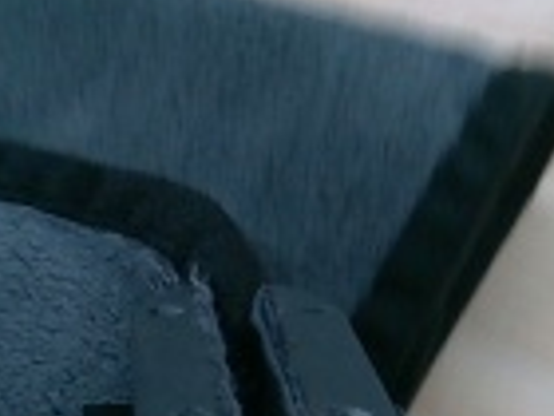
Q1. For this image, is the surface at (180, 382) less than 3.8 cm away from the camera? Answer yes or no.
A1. no

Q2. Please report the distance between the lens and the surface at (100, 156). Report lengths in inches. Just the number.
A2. 6.0

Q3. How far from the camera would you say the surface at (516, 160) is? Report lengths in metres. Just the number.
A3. 0.118

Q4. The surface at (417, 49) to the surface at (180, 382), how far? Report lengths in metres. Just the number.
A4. 0.077

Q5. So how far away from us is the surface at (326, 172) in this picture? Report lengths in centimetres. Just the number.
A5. 12.9

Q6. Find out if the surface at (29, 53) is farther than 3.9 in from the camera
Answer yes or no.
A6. yes

